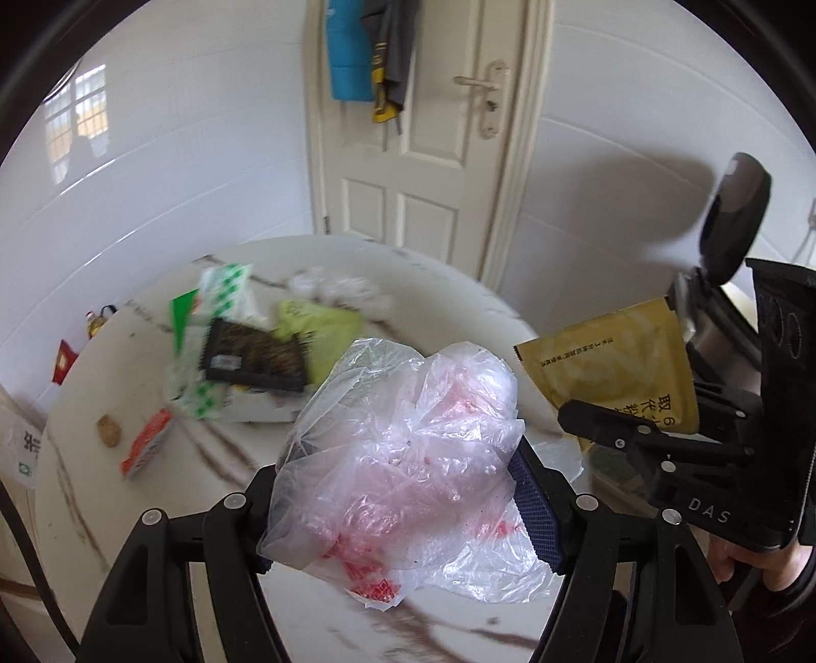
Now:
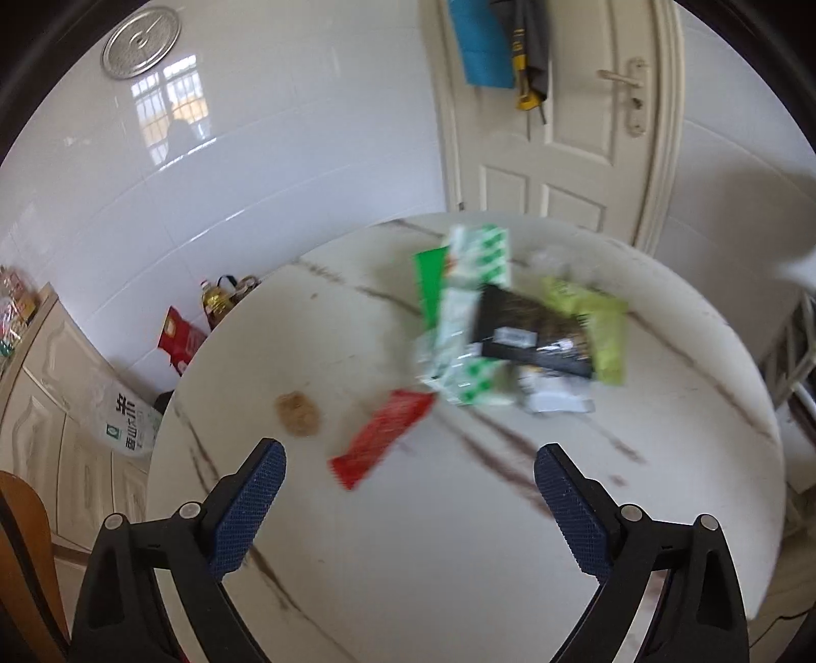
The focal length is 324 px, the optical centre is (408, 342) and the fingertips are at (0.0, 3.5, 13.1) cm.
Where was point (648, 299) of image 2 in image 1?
[415, 305]
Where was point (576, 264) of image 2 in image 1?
[325, 283]
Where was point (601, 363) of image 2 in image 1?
[317, 376]
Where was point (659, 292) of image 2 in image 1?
[430, 296]
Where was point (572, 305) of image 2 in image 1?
[303, 324]
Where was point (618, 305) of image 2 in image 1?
[354, 318]
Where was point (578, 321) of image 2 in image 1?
[300, 339]
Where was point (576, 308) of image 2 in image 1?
[304, 327]
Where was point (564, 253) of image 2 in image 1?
[322, 273]
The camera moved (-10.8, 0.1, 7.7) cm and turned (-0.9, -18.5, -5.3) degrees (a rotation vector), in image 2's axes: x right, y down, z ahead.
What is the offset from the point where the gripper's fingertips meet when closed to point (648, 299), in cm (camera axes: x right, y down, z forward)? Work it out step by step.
In image 1: (415, 305)
Lens distortion: too large to triangulate
Depth ≈ 20.9 cm
Right of the camera ≈ 19.6 cm
Down from the camera ≈ -3.5 cm
From the fingertips = (right, down, depth) − fingertips = (19.6, -3.5, 20.9) − (0.0, 3.5, 13.1) = (19.6, -7.0, 7.8) cm
Would the fingertips close on that exact spot? no
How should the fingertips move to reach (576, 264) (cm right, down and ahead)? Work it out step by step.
In image 1: (325, 283)
Lens distortion: too large to triangulate
Depth ≈ 24.9 cm
Right of the camera ≈ 14.5 cm
Down from the camera ≈ -6.8 cm
From the fingertips = (right, down, depth) − fingertips = (14.5, -6.8, 24.9) − (0.0, 3.5, 13.1) = (14.5, -10.3, 11.8) cm
Would the fingertips close on that exact spot? no
